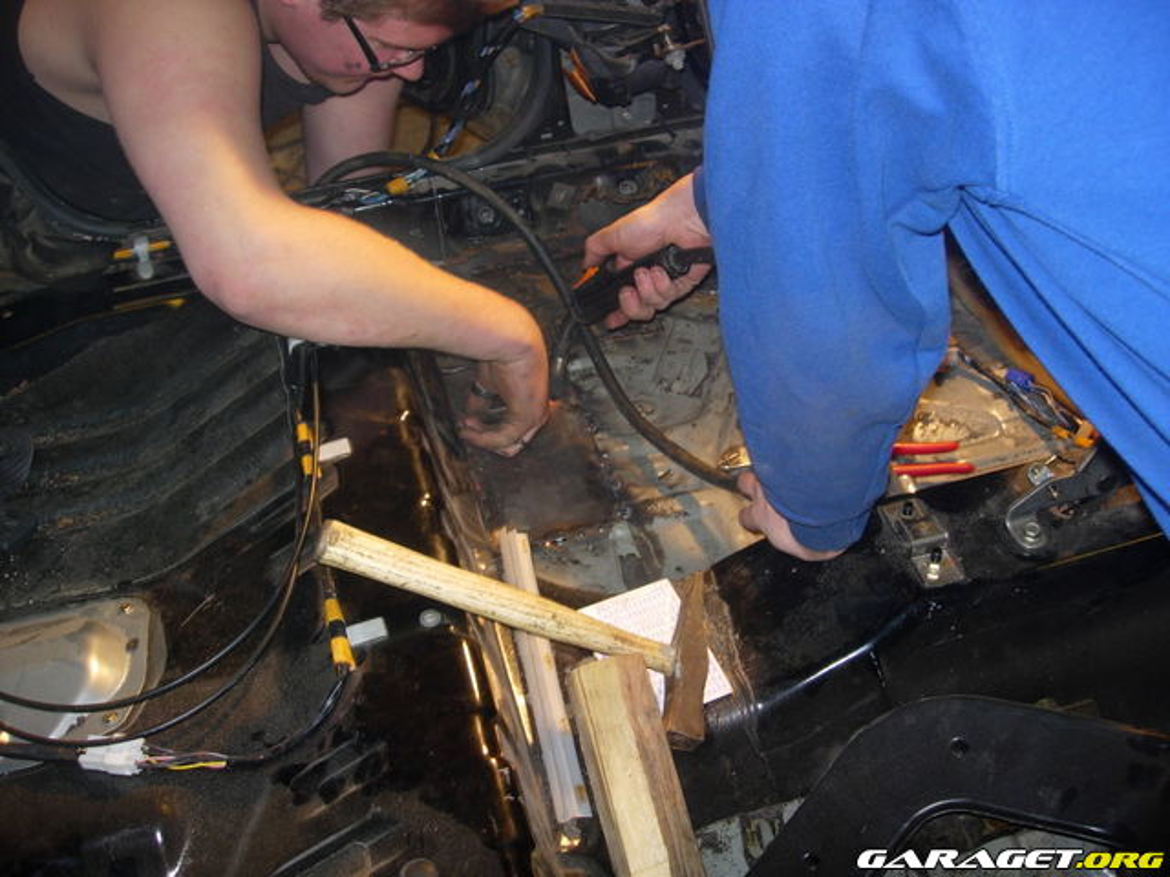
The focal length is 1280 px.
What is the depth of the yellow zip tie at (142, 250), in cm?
130.6
